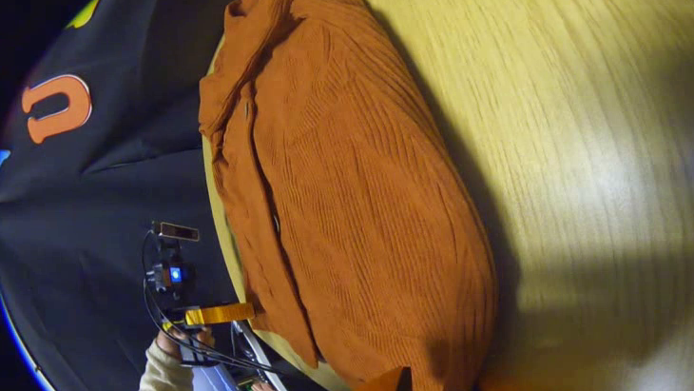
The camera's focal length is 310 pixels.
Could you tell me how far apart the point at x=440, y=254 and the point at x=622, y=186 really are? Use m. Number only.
0.074

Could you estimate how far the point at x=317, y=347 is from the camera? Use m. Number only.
0.261

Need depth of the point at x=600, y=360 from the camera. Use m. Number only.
0.065

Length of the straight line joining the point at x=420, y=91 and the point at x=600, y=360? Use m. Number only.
0.143

